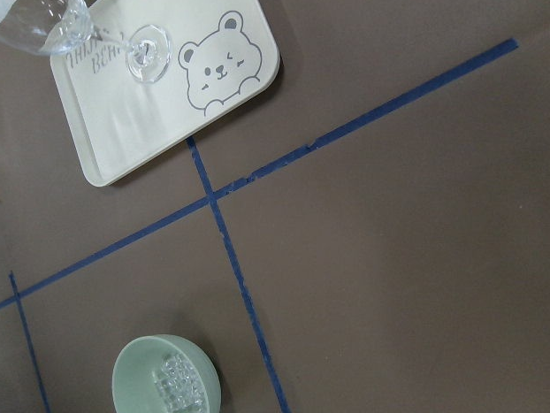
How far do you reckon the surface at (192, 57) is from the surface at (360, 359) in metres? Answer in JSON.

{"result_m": 0.37}

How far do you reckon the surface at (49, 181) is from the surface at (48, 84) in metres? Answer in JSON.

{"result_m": 0.14}

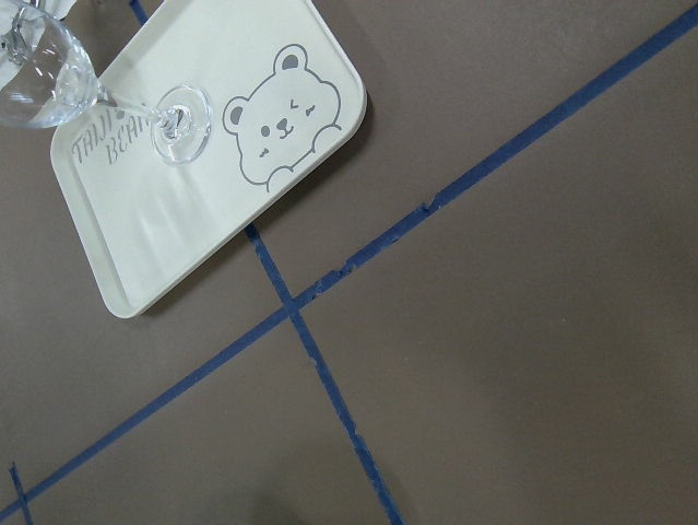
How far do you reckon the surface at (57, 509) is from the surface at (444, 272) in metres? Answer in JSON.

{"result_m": 0.46}

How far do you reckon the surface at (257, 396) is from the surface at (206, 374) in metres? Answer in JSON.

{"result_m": 0.05}

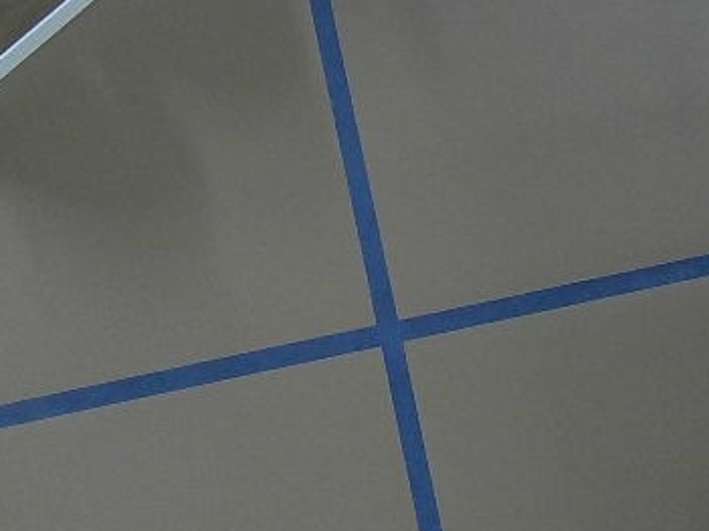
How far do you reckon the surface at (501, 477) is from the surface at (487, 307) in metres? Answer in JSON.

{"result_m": 0.08}

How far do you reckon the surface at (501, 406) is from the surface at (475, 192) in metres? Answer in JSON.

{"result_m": 0.10}

